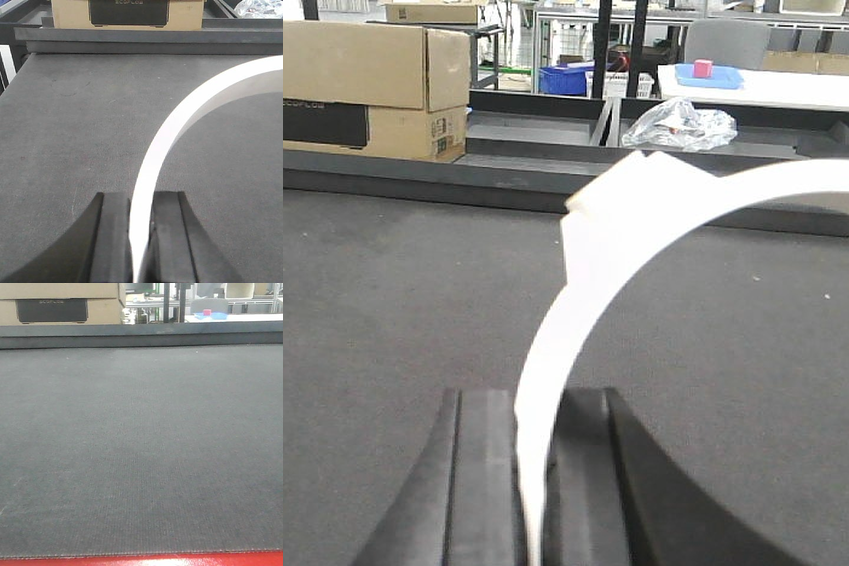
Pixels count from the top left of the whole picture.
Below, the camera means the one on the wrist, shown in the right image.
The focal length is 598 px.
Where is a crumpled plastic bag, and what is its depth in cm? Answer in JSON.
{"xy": [682, 121], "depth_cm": 169.4}
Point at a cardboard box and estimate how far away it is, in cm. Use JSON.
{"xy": [314, 79], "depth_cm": 102.7}
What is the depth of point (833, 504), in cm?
52.9
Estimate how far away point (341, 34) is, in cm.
99.8
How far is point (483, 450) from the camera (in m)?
0.095
